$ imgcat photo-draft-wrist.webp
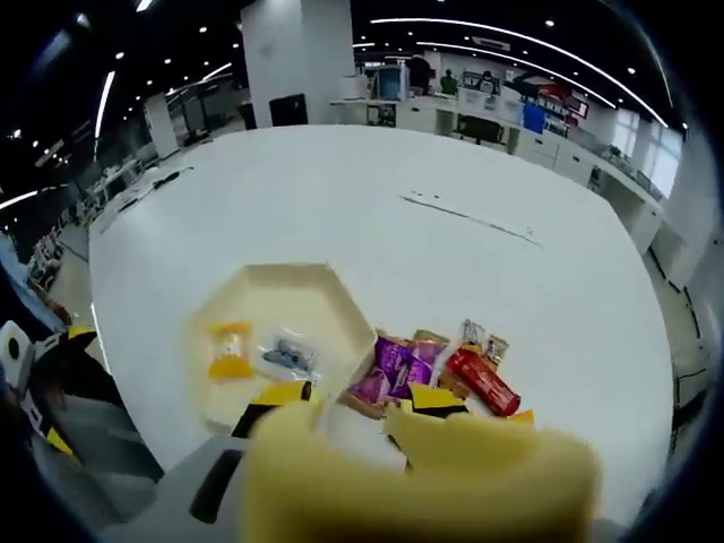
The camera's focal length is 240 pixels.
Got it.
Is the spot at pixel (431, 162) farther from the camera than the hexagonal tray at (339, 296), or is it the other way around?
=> spot at pixel (431, 162)
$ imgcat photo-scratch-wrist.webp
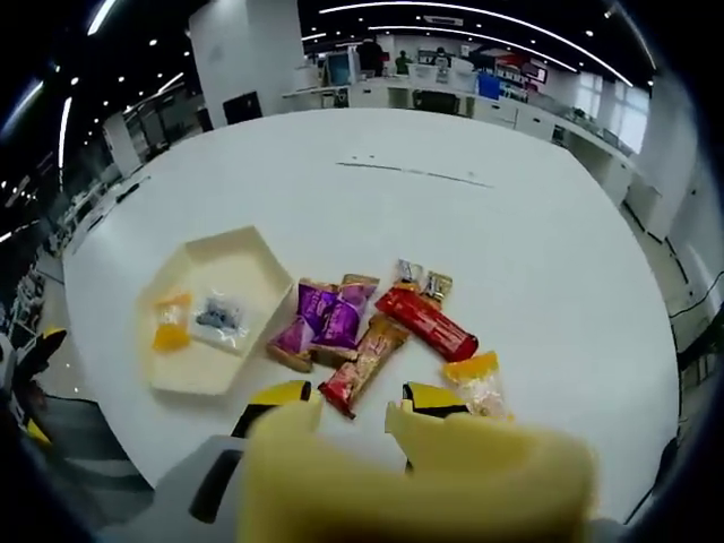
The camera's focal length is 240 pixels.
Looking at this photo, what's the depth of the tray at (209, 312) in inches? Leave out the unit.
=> 8.2
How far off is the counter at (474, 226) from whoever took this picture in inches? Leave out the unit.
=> 11.3
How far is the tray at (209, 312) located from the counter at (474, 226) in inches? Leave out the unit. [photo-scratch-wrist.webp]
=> 13.1
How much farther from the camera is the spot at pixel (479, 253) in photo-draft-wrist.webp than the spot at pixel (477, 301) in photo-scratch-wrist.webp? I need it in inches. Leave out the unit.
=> 4.6
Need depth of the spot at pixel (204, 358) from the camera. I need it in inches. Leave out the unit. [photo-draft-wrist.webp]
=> 8.7
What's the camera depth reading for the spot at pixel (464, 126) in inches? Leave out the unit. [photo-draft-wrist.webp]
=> 93.7
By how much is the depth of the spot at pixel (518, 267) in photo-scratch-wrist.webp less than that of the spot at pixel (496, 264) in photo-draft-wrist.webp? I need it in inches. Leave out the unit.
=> 3.1
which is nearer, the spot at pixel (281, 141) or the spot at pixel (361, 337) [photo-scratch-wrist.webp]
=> spot at pixel (361, 337)
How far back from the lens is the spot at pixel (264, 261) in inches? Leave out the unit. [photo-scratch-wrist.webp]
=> 10.0
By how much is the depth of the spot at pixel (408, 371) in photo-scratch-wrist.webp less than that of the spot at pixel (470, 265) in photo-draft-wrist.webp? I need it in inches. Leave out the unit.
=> 5.4
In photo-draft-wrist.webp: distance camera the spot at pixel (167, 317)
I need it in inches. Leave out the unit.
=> 10.9
